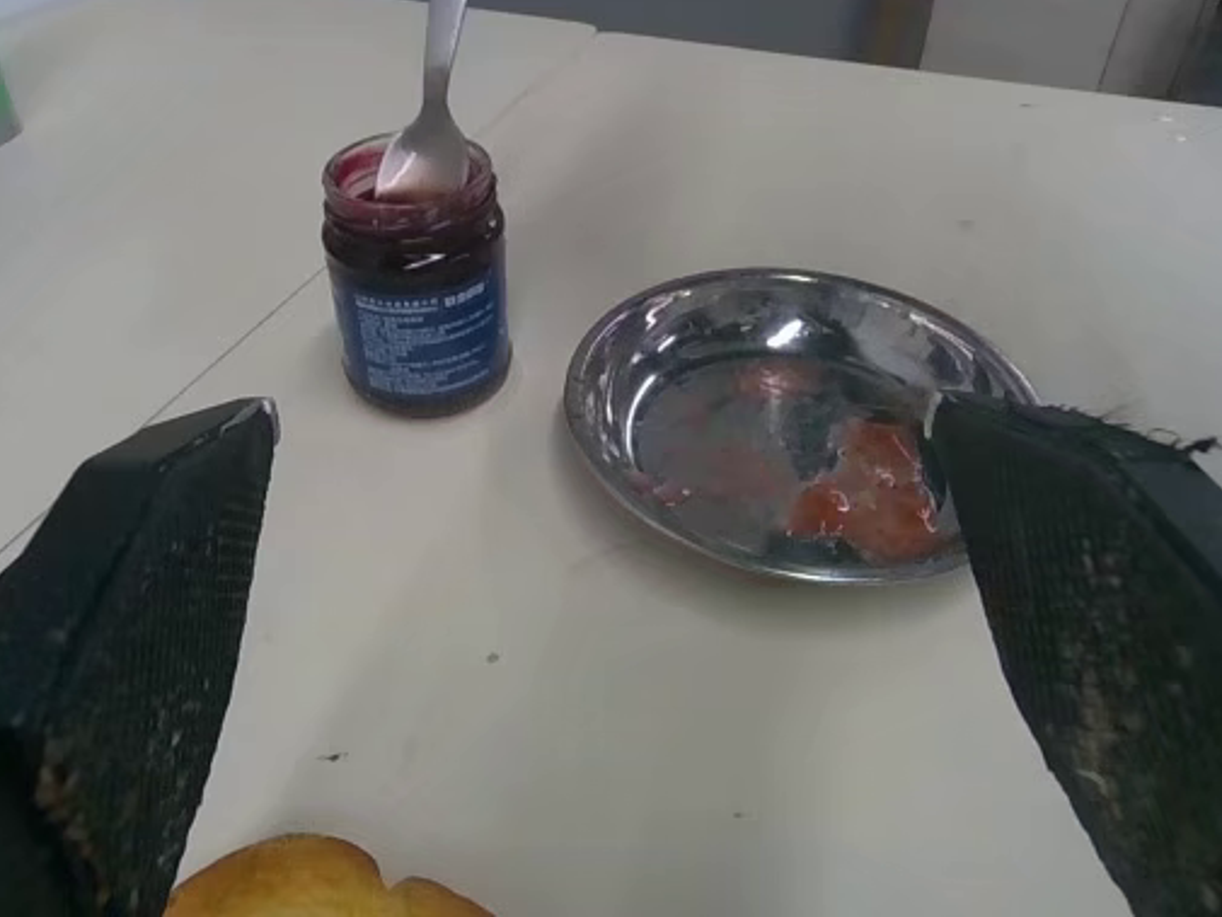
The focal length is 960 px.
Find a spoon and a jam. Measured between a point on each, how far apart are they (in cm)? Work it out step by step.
Spoon: at (436, 47), depth ~ 27.0 cm
Jam: at (417, 250), depth ~ 27.4 cm
Difference across the image ~ 5.8 cm
Depth difference = 27.4 - 27.0 = 0.4 cm
Total distance = sqrt(difference across the image**2 + depth difference**2) = sqrt(5.8**2 + 0.4**2) = 5.8 cm
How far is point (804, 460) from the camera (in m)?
0.289
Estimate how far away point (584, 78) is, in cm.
54.0
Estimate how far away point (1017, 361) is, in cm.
32.6
